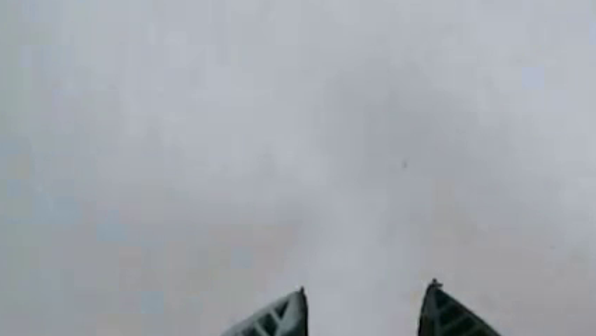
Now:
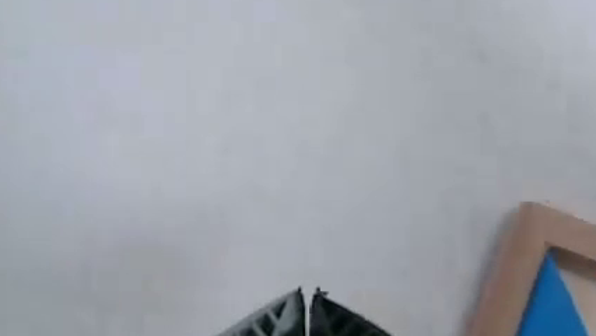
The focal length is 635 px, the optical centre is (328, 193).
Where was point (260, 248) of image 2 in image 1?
[401, 326]
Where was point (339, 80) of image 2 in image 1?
[505, 158]
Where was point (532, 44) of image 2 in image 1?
out of view
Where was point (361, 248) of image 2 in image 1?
out of view
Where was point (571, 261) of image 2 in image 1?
out of view
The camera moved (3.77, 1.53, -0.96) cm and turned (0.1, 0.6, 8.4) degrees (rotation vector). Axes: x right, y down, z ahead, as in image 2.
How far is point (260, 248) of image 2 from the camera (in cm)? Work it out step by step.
Same point in image 1: (401, 326)
Lens distortion: small
With the camera's turn undone = (401, 326) rotated by (-0.1, -0.6, -8.4) degrees = (413, 315)
Disparity in x = 413 - 260 = 153 px
Pixels from centre = 413 - 328 = 85 px
Depth = (focal length × move right - pixels from centre × move ahead) / disparity = (635 × 3.77 - 85 × (-0.96)) / 153 = (2393.95 - (-81.6)) / 153 = 2475.55 / 153 = 16.2 cm
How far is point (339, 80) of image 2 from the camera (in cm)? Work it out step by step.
Same point in image 1: (505, 158)
Lens distortion: small
With the camera's turn undone = (505, 158) rotated by (-0.1, -0.6, -8.4) degrees = (491, 134)
Disparity in x = 491 - 339 = 152 px
Pixels from centre = 491 - 328 = 163 px
Depth = (focal length × move right - pixels from centre × move ahead) / disparity = (635 × 3.77 - 163 × (-0.96)) / 152 = (2393.95 - (-156.48)) / 152 = 2550.43 / 152 = 16.8 cm
